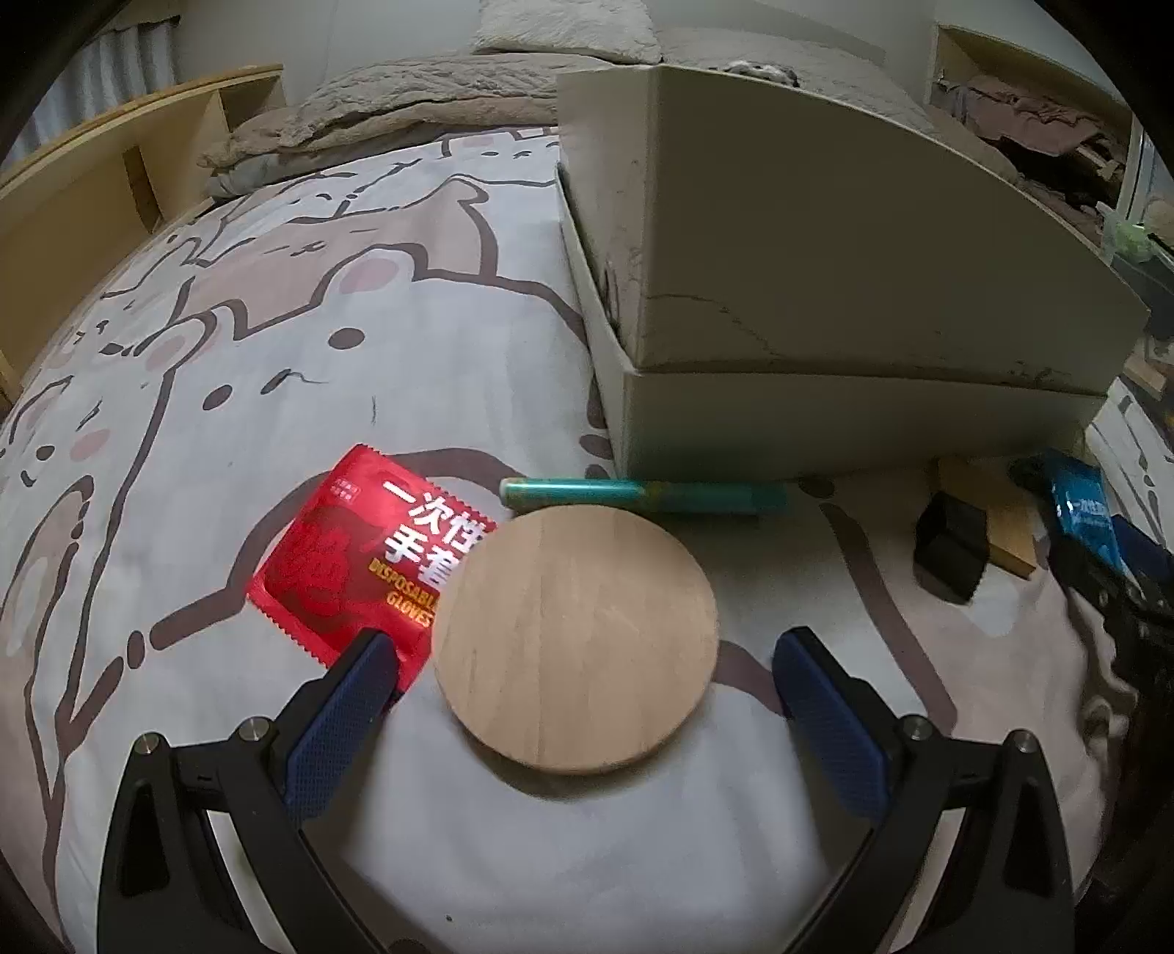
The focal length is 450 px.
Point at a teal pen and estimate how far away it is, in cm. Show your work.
Pixel: (523, 494)
Edge pixels: (499, 494), (785, 497)
Size in pixels = sqrt((785 - 499)^2 + (497 - 494)^2) = 286 px
Real size ≈ 8.5 cm
Distance from the camera = focal length * real size / size in pixels = 450 * 8.5 / 286 = 13.4 cm
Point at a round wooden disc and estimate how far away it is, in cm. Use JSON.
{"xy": [577, 627], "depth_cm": 9.6}
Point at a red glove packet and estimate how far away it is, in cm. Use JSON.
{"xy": [373, 548], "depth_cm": 12.3}
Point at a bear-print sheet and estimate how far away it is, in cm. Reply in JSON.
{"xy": [389, 303], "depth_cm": 21.9}
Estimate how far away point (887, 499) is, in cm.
13.4
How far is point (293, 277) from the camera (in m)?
0.261
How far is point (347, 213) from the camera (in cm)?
34.9
